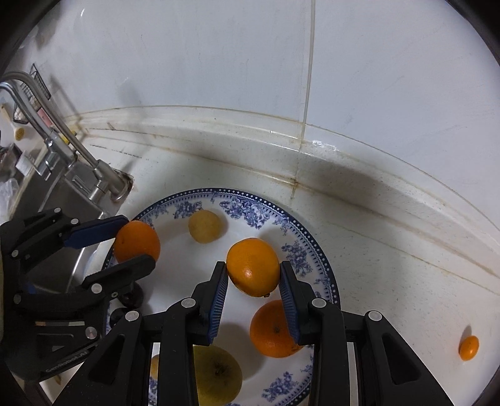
From the camera's view, to reach the yellow fruit at (205, 224), which way must the faucet travel horizontally? Return JSON.
=> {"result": "right"}
With respect to the faucet at (110, 181), what is the relative position of the small orange at (136, 239) along the camera's left/right, up/down and forward/back axes? (in cm) Positive means right and up and forward. Return JSON.
=> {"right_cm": 9.8, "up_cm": -6.0, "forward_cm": -7.4}
With respect to the faucet, is the blue-patterned white plate at (186, 262) on the right or the left as seen in the photo? Return JSON.
=> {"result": "right"}
Is the width of the yellow fruit at (205, 224) under 1 cm? Return JSON.
=> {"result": false}
The faucet stays where it is. Does the blue-patterned white plate at (186, 262) need to move up or down in the image to get there? Return JSON.
=> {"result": "up"}
